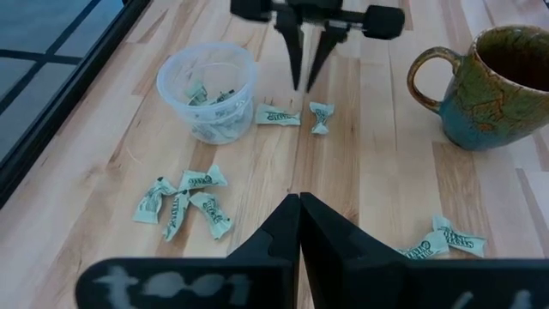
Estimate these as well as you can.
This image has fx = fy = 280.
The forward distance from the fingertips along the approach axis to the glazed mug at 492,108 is 16.6 centimeters.
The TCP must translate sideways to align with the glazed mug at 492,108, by 19.5 centimeters right.
